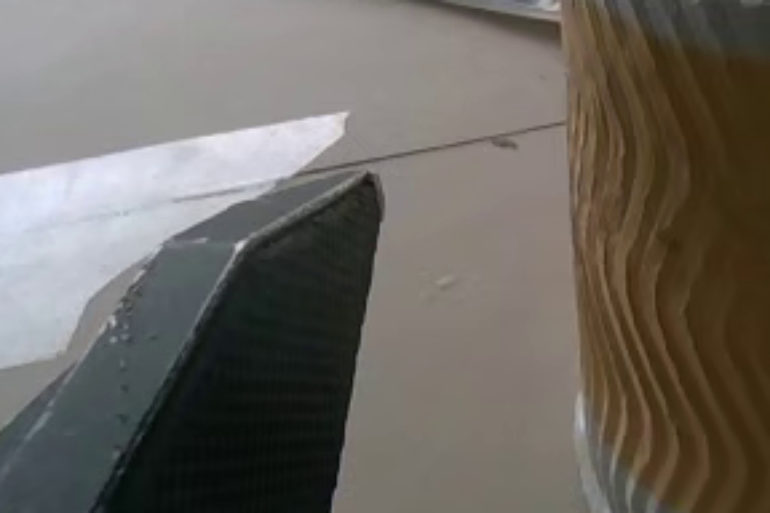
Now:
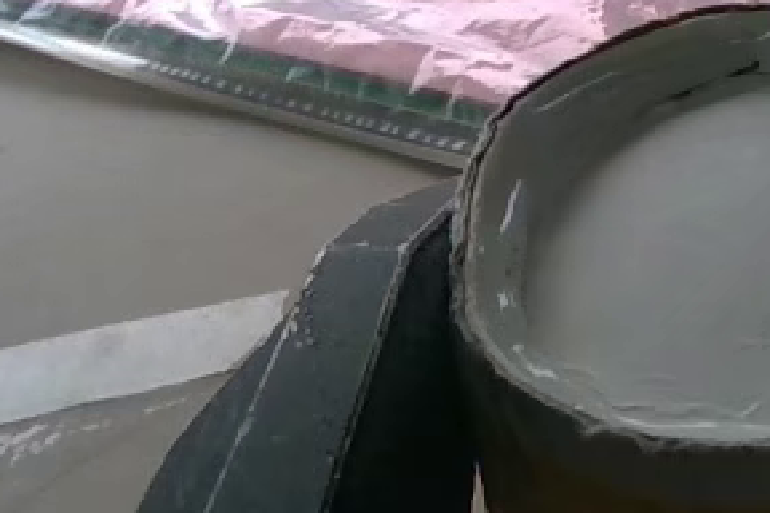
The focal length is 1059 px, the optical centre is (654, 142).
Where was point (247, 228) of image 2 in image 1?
[309, 62]
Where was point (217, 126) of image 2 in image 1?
out of view
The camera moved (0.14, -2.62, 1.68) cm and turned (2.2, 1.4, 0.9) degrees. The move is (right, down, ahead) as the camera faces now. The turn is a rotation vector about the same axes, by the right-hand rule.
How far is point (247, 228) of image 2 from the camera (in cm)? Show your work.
Match in image 1: (309, 62)
Lens distortion: small
With the camera's turn undone = (309, 62) rotated by (-2.2, -1.4, -0.9) degrees = (280, 108)
Parallax in y = 108 - 228 = -120 px
Pixels from centre = 108 - 142 = -34 px
Depth = (focal length * move down - pixels from centre * move ahead) / parallax = (1059 * (-2.62) - (-34) * 1.68) / (-120) = (-2774.58 - (-57.12)) / (-120) = -2717.46 / (-120) = 22.6 cm
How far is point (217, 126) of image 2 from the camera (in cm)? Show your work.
Match in image 1: out of view, so can't triangulate
Estimated depth ~ 26.1 cm
